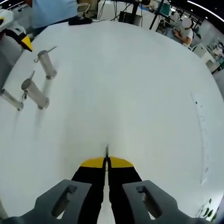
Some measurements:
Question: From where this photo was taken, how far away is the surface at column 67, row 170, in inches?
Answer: 4.8 inches

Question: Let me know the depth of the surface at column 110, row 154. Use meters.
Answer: 0.143 meters

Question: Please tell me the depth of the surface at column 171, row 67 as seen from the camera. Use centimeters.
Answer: 26.4 centimeters

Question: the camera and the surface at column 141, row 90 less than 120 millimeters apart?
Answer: No

